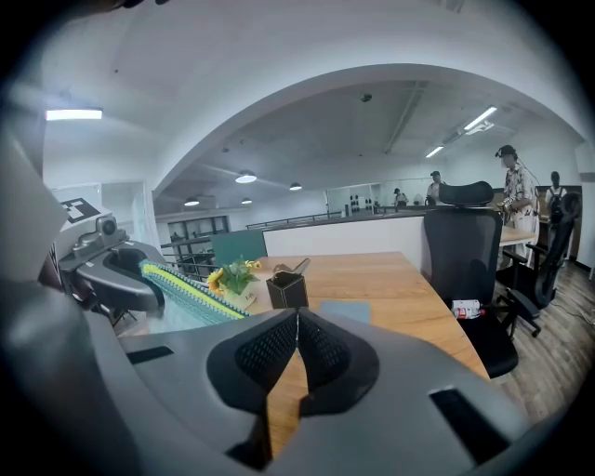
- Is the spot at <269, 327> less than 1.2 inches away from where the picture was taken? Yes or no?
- no
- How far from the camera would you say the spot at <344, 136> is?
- approx. 3306 millimeters
